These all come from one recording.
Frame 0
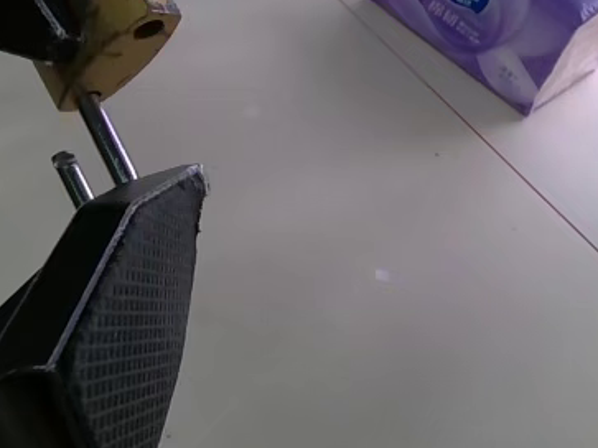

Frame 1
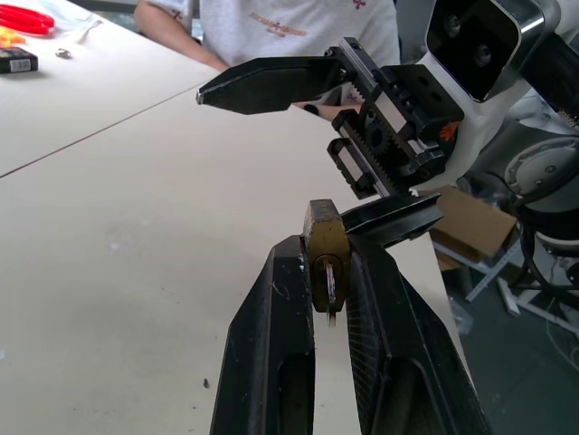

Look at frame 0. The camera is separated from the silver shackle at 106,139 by 4.7 in.
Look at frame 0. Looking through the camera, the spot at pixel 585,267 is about 10.7 in away.
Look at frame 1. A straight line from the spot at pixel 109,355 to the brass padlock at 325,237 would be 6.0 in long.
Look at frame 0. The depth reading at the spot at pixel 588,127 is 13.6 in.
